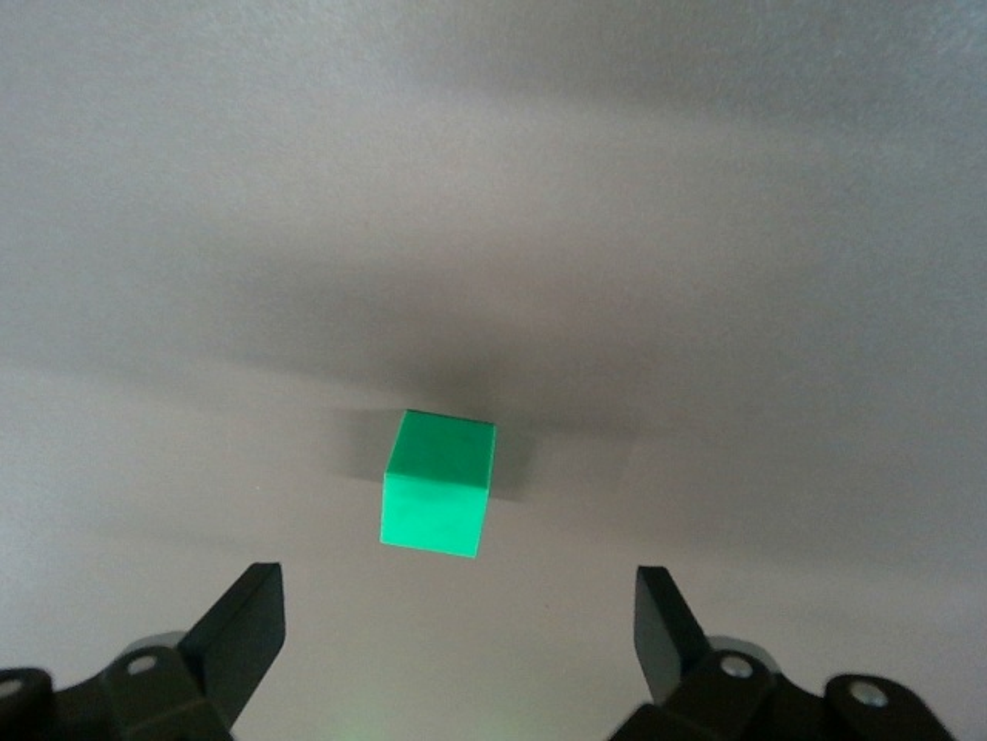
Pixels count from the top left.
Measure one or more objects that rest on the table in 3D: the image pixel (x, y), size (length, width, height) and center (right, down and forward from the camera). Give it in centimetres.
- green cube: [438, 474]; [3.5, 3.4, 3.3]; [-1.9, 3.9, 21.6] cm

